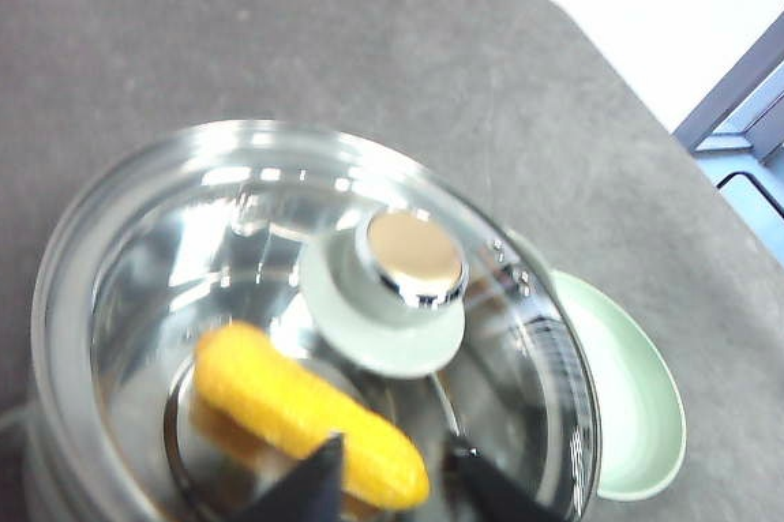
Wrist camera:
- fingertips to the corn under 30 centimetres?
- yep
